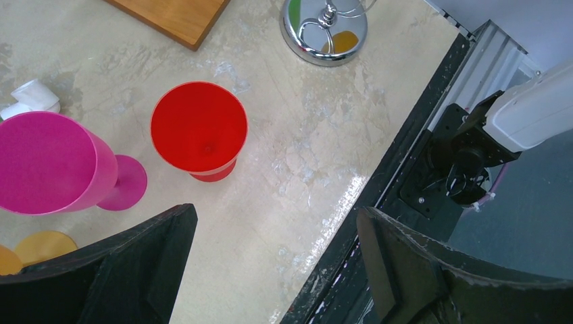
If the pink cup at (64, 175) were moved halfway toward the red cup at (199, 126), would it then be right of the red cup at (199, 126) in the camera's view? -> no
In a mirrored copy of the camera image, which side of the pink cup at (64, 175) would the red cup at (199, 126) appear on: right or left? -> left
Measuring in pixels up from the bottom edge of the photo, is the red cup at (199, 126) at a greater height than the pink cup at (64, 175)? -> yes
